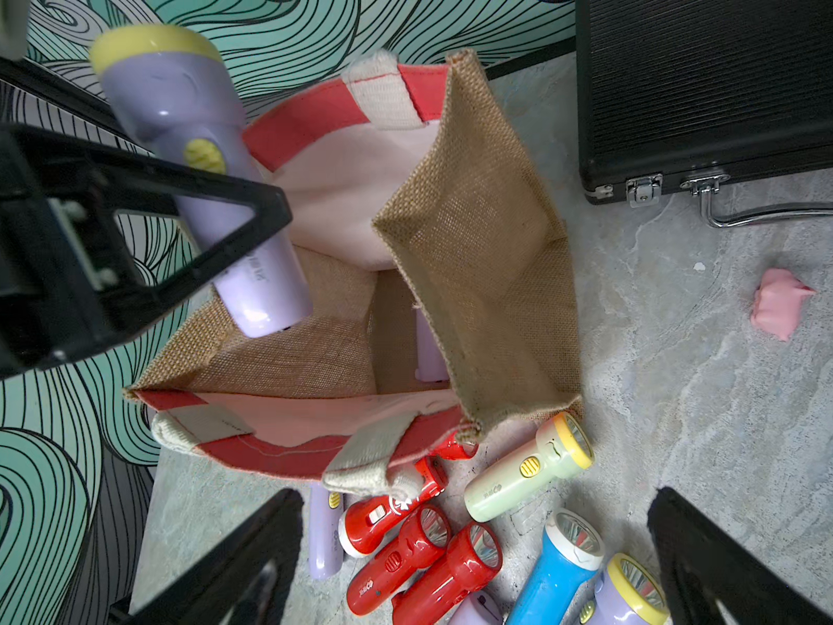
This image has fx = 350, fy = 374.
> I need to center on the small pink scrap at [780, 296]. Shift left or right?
Right.
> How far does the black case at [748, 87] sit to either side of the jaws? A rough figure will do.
0.21m right.
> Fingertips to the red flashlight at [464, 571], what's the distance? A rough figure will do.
Approximately 0.27m.
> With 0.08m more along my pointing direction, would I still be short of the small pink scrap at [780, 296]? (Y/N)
Y.
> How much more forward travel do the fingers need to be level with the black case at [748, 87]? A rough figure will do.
Approximately 0.25m.
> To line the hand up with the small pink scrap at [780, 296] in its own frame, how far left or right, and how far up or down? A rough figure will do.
0.23m right / 0.02m down.
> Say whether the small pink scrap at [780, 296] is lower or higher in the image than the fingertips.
Higher.
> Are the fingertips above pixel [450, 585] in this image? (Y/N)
Y.
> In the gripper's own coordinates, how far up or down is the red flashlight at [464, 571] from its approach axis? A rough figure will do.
0.24m down.
